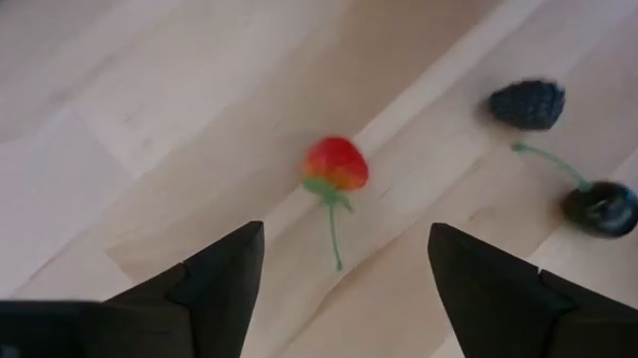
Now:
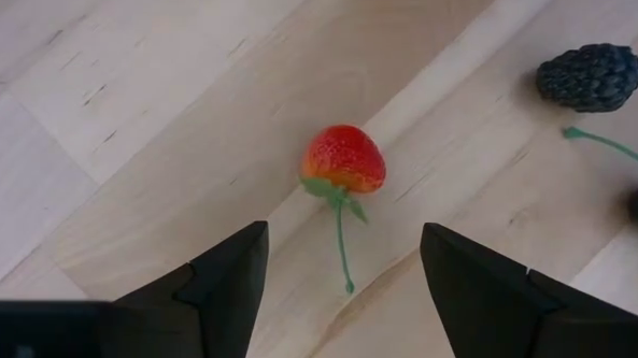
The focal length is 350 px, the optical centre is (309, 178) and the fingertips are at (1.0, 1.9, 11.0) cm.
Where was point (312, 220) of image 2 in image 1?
[309, 213]
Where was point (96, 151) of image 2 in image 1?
[134, 155]
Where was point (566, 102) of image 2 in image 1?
[512, 123]
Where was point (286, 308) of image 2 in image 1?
[285, 286]
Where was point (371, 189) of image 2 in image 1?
[359, 187]
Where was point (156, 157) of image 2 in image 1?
[182, 161]
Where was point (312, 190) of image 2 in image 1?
[310, 189]
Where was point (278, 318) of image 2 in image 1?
[277, 295]
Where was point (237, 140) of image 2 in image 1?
[248, 149]
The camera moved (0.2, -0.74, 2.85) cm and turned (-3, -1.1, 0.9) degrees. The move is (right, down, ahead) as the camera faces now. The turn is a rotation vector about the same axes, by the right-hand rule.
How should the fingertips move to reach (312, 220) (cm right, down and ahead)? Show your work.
Match in image 1: (309, 213)
Lens distortion: small
With the camera's turn undone = (309, 213) rotated by (3, 1.1, -0.9) degrees = (316, 195)
Shift in y = 195 - 220 = -25 px
Pixels from centre = 195 - 178 = 17 px
Depth = (focal length · move down - pixels from centre · move ahead) / shift = (350 · (-0.74) - 17 · 2.85) / (-25) = (-259 - 48.45) / (-25) = -307.45 / (-25) = 12.3 cm
Right of the camera = (x - centre x) · depth / focal length = (312 - 309) · 12.3 / 350 = 0.1 cm
Down from the camera = (y - centre y) · depth / focal length = (220 - 178) · 12.3 / 350 = 1.5 cm
Offset = (right, down, depth) - fingertips = (0.1, 1.5, 12.3) - (1.0, 1.9, 11.0) = (-0.9, -0.4, 1.3) cm
Between the fingers? maybe
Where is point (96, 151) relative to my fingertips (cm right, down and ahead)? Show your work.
Match in image 1: (134, 155)
Lens distortion: small
With the camera's turn undone = (134, 155) rotated by (3, 1.1, -0.9) degrees = (141, 140)
Shift in x = 141 - 96 = 45 px
Pixels from centre = 141 - 309 = -168 px
Depth = (focal length · move right - pixels from centre · move ahead) / shift = (350 · 0.2 - (-168) · 2.85) / 45 = (70 - (-478.8)) / 45 = 548.8 / 45 = 12.2 cm
Right of the camera = (x - centre x) · depth / focal length = (96 - 309) · 12.2 / 350 = -7.4 cm
Down from the camera = (y - centre y) · depth / focal length = (151 - 178) · 12.2 / 350 = -0.9 cm
Offset = (right, down, depth) - fingertips = (-7.4, -0.9, 12.2) - (1.0, 1.9, 11.0) = (-8.4, -2.8, 1.2) cm
Between the fingers? no
